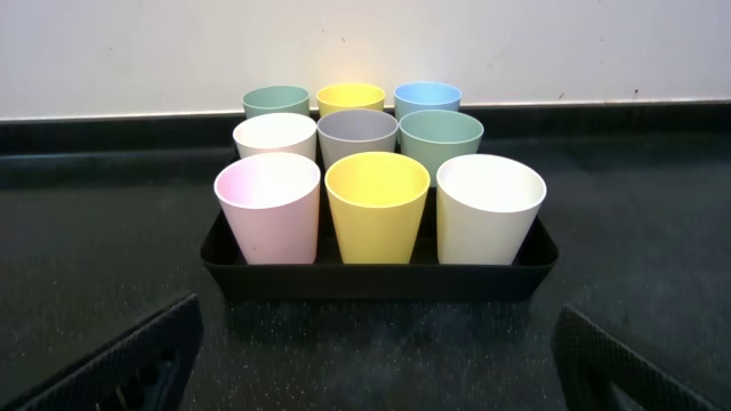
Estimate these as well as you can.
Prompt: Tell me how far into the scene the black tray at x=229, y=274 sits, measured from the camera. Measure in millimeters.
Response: 268

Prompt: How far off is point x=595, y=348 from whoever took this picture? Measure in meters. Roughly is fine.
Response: 0.08

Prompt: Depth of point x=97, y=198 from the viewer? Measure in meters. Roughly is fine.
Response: 0.41

